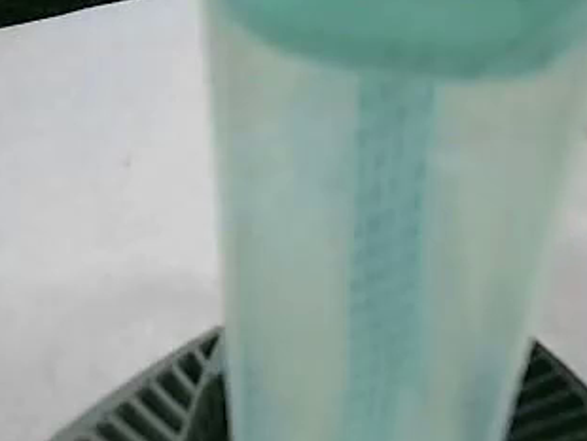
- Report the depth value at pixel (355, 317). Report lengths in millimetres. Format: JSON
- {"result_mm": 111}
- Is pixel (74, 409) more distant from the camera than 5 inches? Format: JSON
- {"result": true}
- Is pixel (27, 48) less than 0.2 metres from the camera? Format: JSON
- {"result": false}
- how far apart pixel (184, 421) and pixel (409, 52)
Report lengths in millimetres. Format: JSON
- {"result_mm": 54}
